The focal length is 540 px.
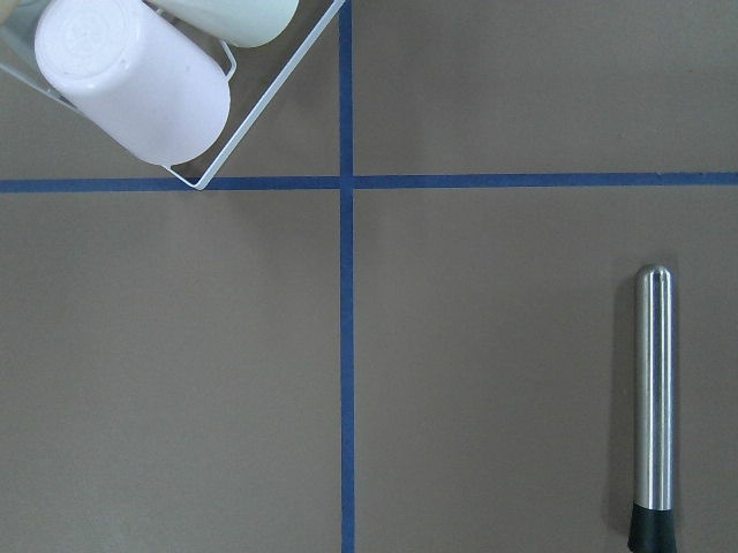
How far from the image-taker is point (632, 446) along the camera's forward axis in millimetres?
403

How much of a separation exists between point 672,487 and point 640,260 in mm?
170

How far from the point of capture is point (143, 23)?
24.6 centimetres

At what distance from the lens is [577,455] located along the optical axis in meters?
0.403

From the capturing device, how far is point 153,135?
0.288 m

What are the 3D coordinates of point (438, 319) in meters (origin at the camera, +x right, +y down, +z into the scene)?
(0.052, 0.030, 0.403)

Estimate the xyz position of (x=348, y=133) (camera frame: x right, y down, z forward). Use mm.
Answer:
(-16, -110, 402)

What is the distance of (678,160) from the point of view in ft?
1.306

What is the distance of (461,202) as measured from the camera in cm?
40.1

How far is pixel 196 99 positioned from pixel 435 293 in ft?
0.694

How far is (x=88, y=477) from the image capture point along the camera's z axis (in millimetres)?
408

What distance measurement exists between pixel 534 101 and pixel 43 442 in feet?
1.486

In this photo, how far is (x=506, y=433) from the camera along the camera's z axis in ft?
1.322

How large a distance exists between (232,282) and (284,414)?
0.107 m

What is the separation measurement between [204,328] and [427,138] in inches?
8.67

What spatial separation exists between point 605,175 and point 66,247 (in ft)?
1.344

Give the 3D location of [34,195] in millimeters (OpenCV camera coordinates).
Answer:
(-255, -64, 407)

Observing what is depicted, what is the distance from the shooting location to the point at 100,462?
1.339 ft
